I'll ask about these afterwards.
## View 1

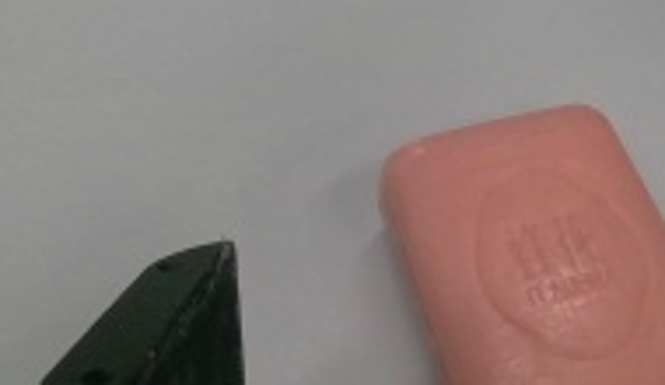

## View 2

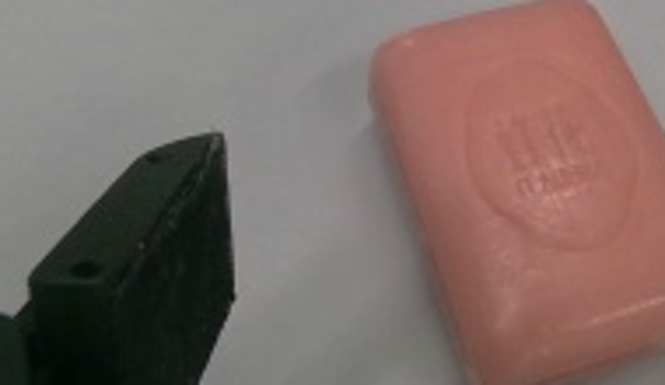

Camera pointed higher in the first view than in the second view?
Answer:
Yes
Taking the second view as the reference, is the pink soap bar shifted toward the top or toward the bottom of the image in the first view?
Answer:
Toward the bottom
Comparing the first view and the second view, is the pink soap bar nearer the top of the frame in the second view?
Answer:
Yes
